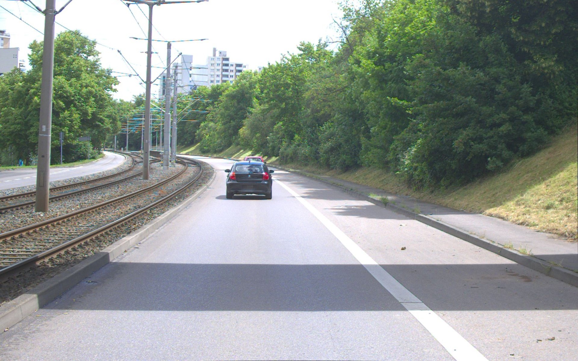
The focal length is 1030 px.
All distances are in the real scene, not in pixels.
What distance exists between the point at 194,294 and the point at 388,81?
3274cm

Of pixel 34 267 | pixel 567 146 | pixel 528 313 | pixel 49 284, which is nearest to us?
pixel 528 313

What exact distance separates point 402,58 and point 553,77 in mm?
12111

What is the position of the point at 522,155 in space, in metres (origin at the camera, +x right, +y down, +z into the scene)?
(7.13, -0.63, 31.19)

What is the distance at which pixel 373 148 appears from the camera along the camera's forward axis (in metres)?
58.3

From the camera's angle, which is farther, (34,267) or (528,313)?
(34,267)

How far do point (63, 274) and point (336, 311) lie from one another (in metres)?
4.29

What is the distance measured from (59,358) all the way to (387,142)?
44068mm

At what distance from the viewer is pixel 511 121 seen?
3090cm

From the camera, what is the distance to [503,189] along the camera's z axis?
95.6 feet

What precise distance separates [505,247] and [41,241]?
29.5ft

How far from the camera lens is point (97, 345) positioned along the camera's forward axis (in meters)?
8.75

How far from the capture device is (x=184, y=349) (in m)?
8.59

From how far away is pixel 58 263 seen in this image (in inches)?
630

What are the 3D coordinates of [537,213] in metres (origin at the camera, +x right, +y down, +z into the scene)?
(5.82, 0.85, 23.96)

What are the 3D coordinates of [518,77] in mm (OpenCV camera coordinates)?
(7065, -3014, 31497)

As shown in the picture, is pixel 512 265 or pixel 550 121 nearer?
pixel 512 265

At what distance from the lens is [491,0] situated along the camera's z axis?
3188 centimetres

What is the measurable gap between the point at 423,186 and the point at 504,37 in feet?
28.8

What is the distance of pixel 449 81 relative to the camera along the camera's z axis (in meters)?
31.8

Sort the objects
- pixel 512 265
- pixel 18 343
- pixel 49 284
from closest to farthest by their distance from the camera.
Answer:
pixel 18 343 → pixel 49 284 → pixel 512 265

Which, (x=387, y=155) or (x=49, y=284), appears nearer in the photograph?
(x=49, y=284)

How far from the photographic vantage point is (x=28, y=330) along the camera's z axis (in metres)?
9.54
